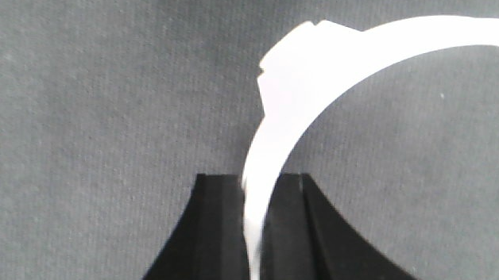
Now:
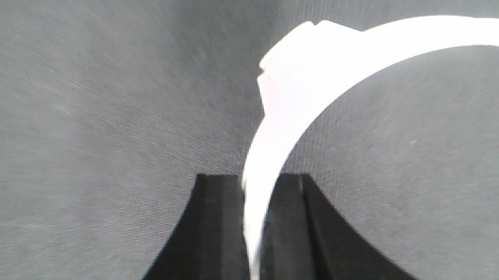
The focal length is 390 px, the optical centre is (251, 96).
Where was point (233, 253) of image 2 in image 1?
on the gripper
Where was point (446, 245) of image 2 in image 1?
[476, 215]
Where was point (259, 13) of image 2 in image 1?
out of view
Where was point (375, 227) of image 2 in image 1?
[394, 196]
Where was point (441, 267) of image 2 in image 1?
[468, 239]
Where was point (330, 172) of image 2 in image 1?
[342, 134]
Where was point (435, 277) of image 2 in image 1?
[461, 250]
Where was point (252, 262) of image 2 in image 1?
moved
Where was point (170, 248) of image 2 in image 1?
on the gripper
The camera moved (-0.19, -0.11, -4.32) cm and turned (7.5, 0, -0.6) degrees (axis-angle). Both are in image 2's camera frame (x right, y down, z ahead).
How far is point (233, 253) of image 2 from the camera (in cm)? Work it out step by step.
Match in image 1: it moves with the camera, so can't triangulate
Estimated depth ≈ 8.4 cm
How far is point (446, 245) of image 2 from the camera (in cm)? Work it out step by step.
Match in image 1: (476, 215)
Lens distortion: small
With the camera's turn undone = (476, 215) rotated by (-7.5, 0, 0.6) degrees = (486, 276)
Parallax in x = 486 − 446 = 40 px
Pixels from centre = 486 − 251 = 235 px
Depth = (focal length × move right − pixels from centre × move ahead) ÷ parallax = (390 × (-0.19) − 235 × (-4.32)) ÷ 40 = (-74.1 − (-1015.2)) ÷ 40 = 941.1 ÷ 40 = 23.5 cm
